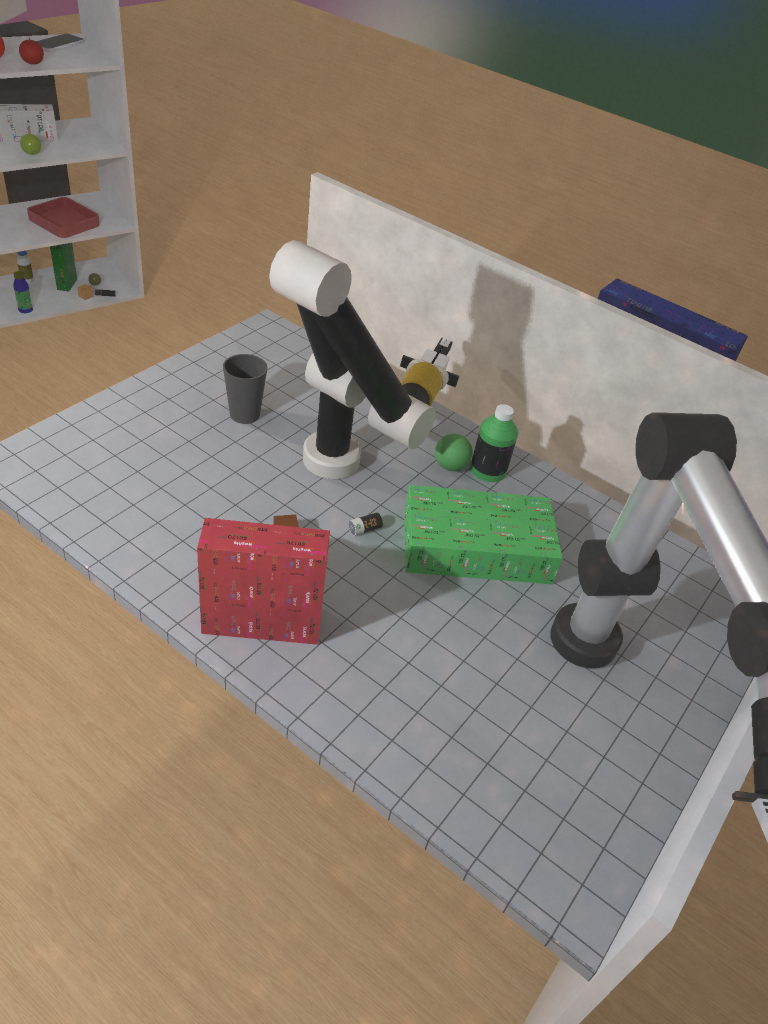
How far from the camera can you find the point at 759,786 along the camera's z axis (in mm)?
790

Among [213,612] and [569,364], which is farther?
[569,364]

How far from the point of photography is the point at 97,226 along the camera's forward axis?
279.2cm

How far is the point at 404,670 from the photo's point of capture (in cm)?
116.9

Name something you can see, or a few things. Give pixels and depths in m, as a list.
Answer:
- bottle [495, 445]: 1.425 m

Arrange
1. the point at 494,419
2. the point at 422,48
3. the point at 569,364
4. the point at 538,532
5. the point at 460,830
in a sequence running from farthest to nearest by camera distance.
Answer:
the point at 422,48 → the point at 569,364 → the point at 494,419 → the point at 538,532 → the point at 460,830

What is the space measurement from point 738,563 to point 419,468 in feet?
2.292

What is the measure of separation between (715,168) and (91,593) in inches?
169.08

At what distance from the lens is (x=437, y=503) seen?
1333mm

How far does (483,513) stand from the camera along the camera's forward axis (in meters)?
1.329

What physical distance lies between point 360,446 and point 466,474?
19.8 centimetres

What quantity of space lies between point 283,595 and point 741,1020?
1.205m

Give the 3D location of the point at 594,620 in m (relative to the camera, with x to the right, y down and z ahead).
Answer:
(0.296, 0.153, 1.168)

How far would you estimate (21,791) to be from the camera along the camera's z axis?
1657 millimetres

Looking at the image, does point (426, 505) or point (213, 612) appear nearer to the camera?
point (213, 612)

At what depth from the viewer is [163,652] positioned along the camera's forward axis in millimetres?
1932

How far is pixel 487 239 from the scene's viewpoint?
369.5cm

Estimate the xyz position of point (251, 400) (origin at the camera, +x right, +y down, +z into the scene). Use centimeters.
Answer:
(-23.5, -19.8, 147.5)
